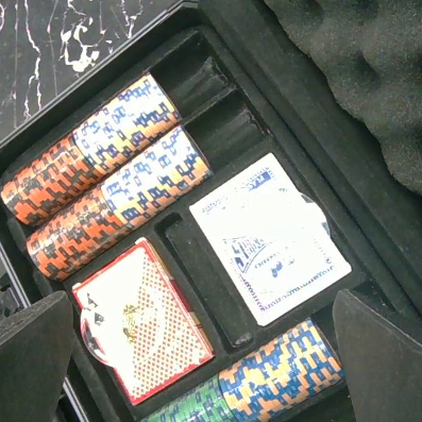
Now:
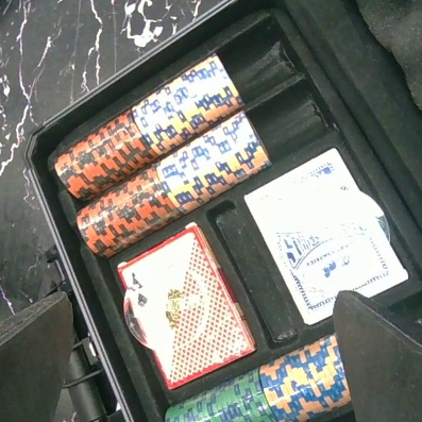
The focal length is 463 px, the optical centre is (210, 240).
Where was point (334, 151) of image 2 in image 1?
[270, 156]
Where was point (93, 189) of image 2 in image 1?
[41, 214]
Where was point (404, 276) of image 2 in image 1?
[348, 269]
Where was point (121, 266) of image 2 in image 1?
[76, 287]
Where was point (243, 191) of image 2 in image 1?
[188, 202]
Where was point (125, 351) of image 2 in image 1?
[86, 371]
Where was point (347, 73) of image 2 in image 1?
[271, 81]
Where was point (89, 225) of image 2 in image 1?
[40, 250]
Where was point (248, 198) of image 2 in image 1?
[193, 208]
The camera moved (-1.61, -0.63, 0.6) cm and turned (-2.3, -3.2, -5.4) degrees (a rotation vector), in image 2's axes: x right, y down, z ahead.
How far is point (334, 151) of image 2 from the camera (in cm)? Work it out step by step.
Same point in image 1: (270, 156)
Lens distortion: small
With the camera's turn undone = (270, 156) rotated by (2.3, 3.2, 5.4) degrees = (306, 143)
Disparity in x = 306 - 334 = -28 px
Pixels from centre = 306 - 210 = 96 px
Depth = (focal length · move right - pixels from centre · move ahead) / disparity = (463 · (-1.61) - 96 · 0.6) / (-28) = (-745.43 - 57.6) / (-28) = -803.03 / (-28) = 28.7 cm
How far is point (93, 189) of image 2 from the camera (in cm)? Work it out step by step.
Same point in image 1: (41, 214)
Lens distortion: small
With the camera's turn undone = (41, 214) rotated by (2.3, 3.2, 5.4) degrees = (73, 182)
Disparity in x = 73 - 93 = -20 px
Pixels from centre = 73 - 210 = -137 px
Depth = (focal length · move right - pixels from centre · move ahead) / disparity = (463 · (-1.61) - (-137) · 0.6) / (-20) = (-745.43 - (-82.2)) / (-20) = -663.23 / (-20) = 33.2 cm
